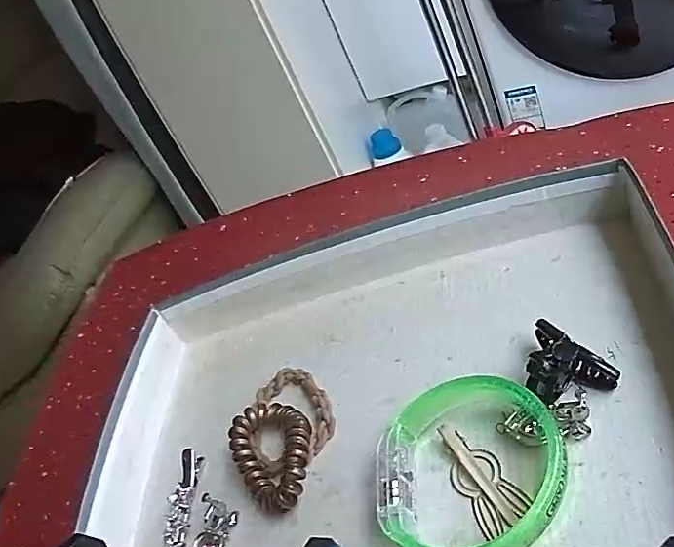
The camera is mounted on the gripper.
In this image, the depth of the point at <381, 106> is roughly 131.4 centimeters.
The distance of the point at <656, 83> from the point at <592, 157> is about 90.8 centimeters.
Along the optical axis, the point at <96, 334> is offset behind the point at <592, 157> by 13.1 centimeters.
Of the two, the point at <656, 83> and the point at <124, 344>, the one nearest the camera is the point at <124, 344>.
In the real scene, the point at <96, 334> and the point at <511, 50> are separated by 95.1 centimeters, point to point.
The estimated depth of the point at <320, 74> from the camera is 109.2 centimeters.
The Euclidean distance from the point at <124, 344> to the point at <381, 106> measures 100.0 centimeters.
